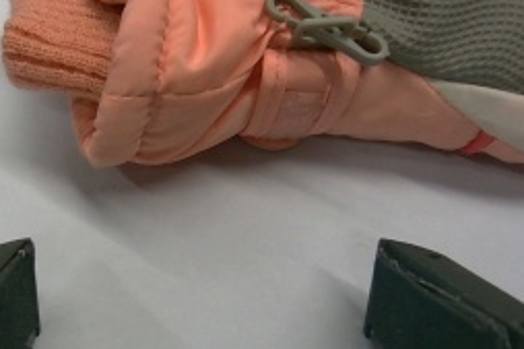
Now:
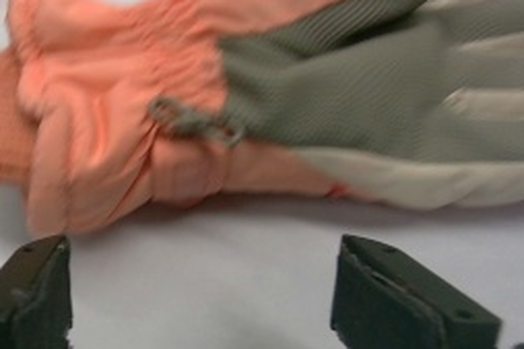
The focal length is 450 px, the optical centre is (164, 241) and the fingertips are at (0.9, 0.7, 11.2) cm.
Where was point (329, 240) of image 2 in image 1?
[447, 209]
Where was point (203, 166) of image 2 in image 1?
[323, 91]
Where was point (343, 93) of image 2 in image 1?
[519, 15]
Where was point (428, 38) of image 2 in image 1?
out of view
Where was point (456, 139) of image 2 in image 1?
out of view
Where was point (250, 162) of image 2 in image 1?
[381, 93]
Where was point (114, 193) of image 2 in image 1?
[205, 115]
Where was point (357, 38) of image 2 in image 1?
out of view
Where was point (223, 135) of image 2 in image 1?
[361, 50]
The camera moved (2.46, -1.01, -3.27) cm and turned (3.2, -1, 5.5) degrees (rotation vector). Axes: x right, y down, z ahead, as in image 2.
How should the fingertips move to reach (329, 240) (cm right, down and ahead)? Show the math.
Match in image 1: (447, 209)
Lens distortion: small
Corrected for the turn = (447, 209) rotated by (-3.2, 1, -5.5) degrees = (454, 206)
Disparity in x = 454 - 329 = 125 px
Pixels from centre = 454 - 164 = 290 px
Depth = (focal length * move right - pixels from centre * move ahead) / disparity = (450 * 2.46 - 290 * (-3.27)) / 125 = (1107 - (-948.3)) / 125 = 2055.3 / 125 = 16.4 cm
Right of the camera = (x - centre x) * depth / focal length = (329 - 164) * 16.4 / 450 = 6.0 cm
Down from the camera = (y - centre y) * depth / focal length = (240 - 241) * 16.4 / 450 = 0.0 cm
From the fingertips = (right, down, depth) - fingertips = (6.0, 0.0, 16.4) - (0.9, 0.7, 11.2) = (5.1, -0.7, 5.2) cm
Would the fingertips close on that exact spot? no
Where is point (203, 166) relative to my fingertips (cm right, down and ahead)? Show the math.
Match in image 1: (323, 91)
Lens distortion: small
Corrected for the turn = (323, 91) rotated by (-3.2, 1, -5.5) degrees = (315, 103)
Disparity in x = 315 - 203 = 112 px
Pixels from centre = 315 - 164 = 151 px
Depth = (focal length * move right - pixels from centre * move ahead) / disparity = (450 * 2.46 - 151 * (-3.27)) / 112 = (1107 - (-493.77)) / 112 = 1600.77 / 112 = 14.3 cm
Right of the camera = (x - centre x) * depth / focal length = (203 - 164) * 14.3 / 450 = 1.2 cm
Down from the camera = (y - centre y) * depth / focal length = (166 - 241) * 14.3 / 450 = -2.4 cm
From the fingertips = (right, down, depth) - fingertips = (1.2, -2.4, 14.3) - (0.9, 0.7, 11.2) = (0.3, -3.1, 3.1) cm
Would the fingertips close on that exact spot? no
